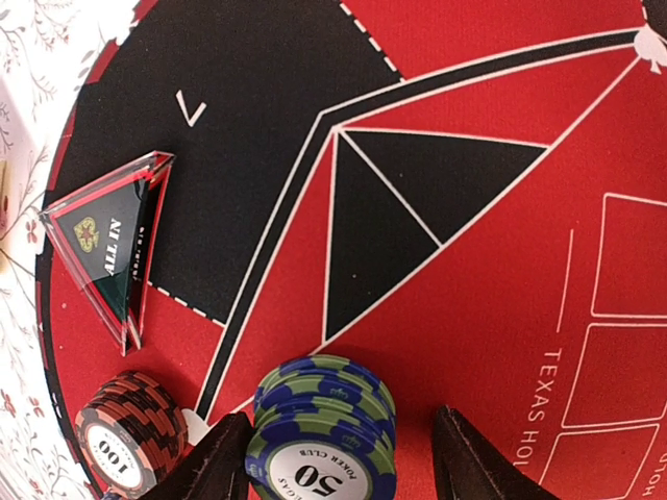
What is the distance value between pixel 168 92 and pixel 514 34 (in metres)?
0.108

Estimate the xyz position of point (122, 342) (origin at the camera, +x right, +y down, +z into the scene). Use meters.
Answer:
(-0.072, 0.032, 0.103)

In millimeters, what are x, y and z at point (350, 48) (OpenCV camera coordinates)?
(4, -56, 89)

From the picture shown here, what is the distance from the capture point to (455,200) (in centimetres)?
8.7

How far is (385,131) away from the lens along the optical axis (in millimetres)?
89

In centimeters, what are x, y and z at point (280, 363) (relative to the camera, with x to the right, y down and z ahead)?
(-1.6, 3.4, 10.1)

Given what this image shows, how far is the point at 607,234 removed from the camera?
0.079 metres

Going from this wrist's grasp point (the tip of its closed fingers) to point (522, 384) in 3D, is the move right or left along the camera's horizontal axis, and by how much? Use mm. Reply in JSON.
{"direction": "right", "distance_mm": 52}

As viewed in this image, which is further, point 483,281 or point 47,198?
point 47,198

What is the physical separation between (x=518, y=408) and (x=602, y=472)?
52 millimetres

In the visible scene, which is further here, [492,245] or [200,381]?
[200,381]

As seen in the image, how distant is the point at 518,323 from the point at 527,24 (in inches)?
3.37

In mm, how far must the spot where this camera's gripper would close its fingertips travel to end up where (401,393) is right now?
21

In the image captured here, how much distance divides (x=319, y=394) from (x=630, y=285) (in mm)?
93

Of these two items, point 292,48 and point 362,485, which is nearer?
point 362,485

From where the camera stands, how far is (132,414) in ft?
0.309

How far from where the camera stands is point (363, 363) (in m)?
0.096

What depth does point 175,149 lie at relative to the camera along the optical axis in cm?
10.2

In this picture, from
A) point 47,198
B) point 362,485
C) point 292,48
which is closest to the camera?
point 362,485

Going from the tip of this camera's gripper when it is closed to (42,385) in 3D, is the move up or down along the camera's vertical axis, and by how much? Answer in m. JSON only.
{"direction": "down", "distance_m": 0.021}

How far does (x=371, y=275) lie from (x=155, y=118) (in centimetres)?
8.6

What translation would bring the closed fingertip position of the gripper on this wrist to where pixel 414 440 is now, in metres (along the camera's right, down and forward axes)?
(0.022, 0.006, 0.001)

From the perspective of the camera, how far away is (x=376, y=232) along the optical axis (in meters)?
0.092

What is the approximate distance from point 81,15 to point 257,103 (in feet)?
0.381

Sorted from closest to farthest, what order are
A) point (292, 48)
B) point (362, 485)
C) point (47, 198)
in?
point (362, 485) < point (292, 48) < point (47, 198)

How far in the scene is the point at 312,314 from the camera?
0.319 feet

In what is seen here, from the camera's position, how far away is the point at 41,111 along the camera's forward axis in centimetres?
11.8
